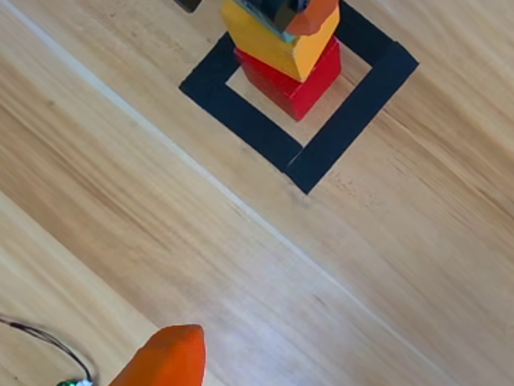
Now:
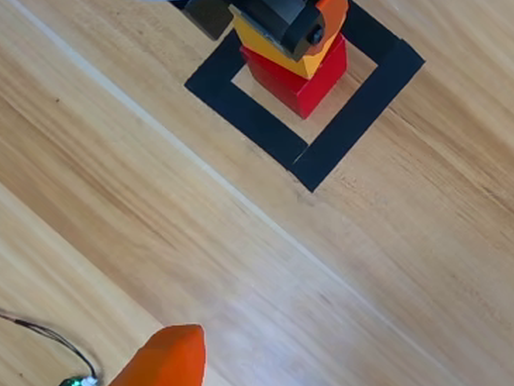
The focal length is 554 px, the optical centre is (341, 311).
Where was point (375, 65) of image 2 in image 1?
[369, 67]
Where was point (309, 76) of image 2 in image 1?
[302, 79]
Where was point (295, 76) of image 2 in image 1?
[288, 79]
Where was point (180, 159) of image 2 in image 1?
[175, 162]
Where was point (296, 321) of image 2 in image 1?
[291, 323]
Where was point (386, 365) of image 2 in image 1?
[382, 367]
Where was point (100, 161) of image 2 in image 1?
[95, 164]
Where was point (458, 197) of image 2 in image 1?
[452, 199]
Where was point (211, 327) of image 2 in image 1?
[209, 329]
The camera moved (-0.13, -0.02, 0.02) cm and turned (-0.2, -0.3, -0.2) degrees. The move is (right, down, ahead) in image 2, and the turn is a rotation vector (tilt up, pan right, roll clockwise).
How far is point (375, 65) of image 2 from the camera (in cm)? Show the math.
Match in image 1: (369, 67)
Lens distortion: small
With the camera's turn undone = (369, 67) rotated by (0.2, 0.3, 0.2) degrees = (373, 65)
Disparity in x = 373 − 375 = -2 px, too small to triangulate
Depth by eye ≈ 32.6 cm
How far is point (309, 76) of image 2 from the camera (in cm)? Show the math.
Match in image 1: (302, 79)
Lens distortion: small
With the camera's turn undone = (302, 79) rotated by (0.2, 0.3, 0.2) degrees = (306, 77)
Disparity in x = 306 − 309 = -3 px, too small to triangulate
Depth by eye ≈ 28.2 cm
